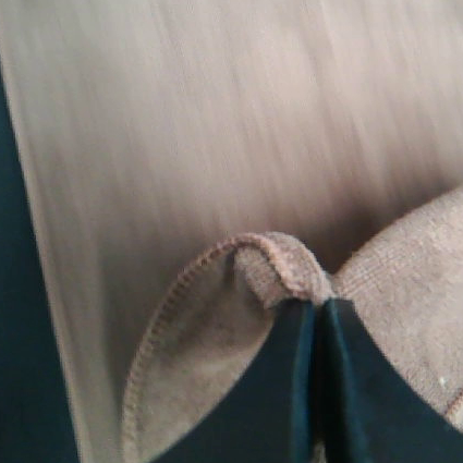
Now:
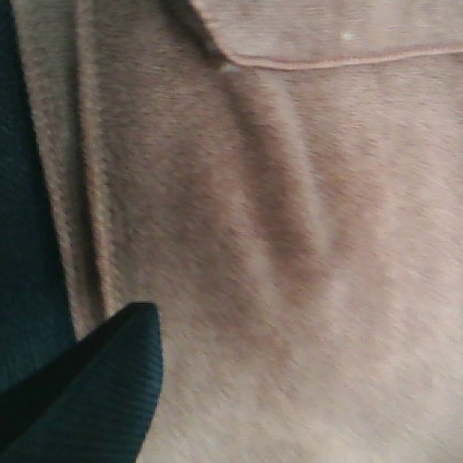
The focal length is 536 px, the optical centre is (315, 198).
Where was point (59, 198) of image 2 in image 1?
[17, 128]
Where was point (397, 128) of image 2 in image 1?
[274, 97]
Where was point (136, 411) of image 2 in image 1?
on the gripper
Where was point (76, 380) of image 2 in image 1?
on the gripper
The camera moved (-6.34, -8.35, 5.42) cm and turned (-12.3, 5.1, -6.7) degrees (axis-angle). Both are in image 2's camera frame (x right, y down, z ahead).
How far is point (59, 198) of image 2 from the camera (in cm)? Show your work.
Same point in image 1: (17, 128)
Lens distortion: small
Corrected for the turn = (17, 128) rotated by (12.3, -5.1, 6.7) degrees = (-52, -45)
Disparity in y = -45 - 198 = -243 px
Pixels from centre = -45 - 198 = -243 px
Depth = (focal length * move down - pixels from centre * move ahead) / disparity = (536 * (-8.35) - (-243) * 5.42) / (-243) = (-4475.6 - (-1317.06)) / (-243) = -3158.54 / (-243) = 13.0 cm
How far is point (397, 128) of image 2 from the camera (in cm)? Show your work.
Same point in image 1: (274, 97)
Lens distortion: small
Corrected for the turn = (274, 97) rotated by (12.3, -5.1, 6.7) degrees = (241, -38)
Disparity in y = -38 - 128 = -166 px
Pixels from centre = -38 - 198 = -236 px
Depth = (focal length * move down - pixels from centre * move ahead) / disparity = (536 * (-8.35) - (-236) * 5.42) / (-166) = (-4475.6 - (-1279.12)) / (-166) = -3196.48 / (-166) = 19.3 cm
